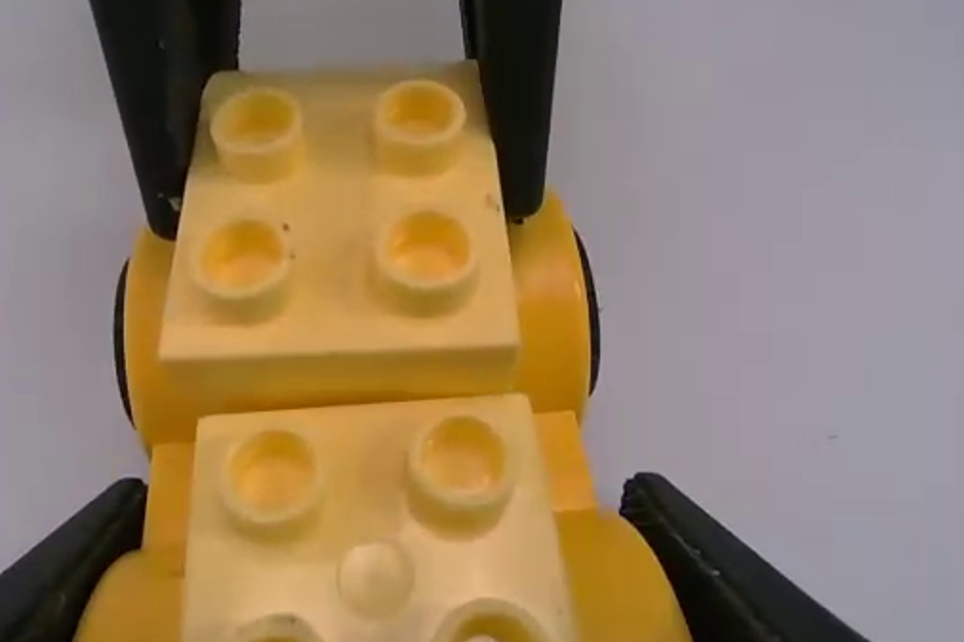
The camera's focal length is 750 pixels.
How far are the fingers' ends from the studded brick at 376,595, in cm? Approximately 3.6 cm.
